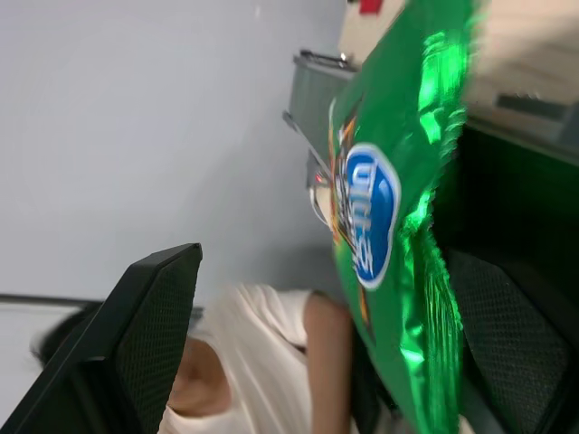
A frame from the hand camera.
Compute the norm of the vector from pixel x=152, y=336 to pixel x=485, y=339.
A: 32.1 cm
B: 7.3 cm
C: 15.3 cm
-> B: 7.3 cm
Can you tell if pixel x=112, y=419 is more than 3 cm away from the camera?
A: No
B: Yes
-> B: Yes
What's the distance between pixel x=252, y=355 and pixel x=112, y=419?
A: 126.6 cm
B: 18.8 cm
C: 67.0 cm
D: 35.5 cm
-> C: 67.0 cm
Let me know the depth of pixel x=514, y=289.
A: 0.7 cm
B: 3.3 cm
C: 1.6 cm
D: 7.0 cm
-> D: 7.0 cm
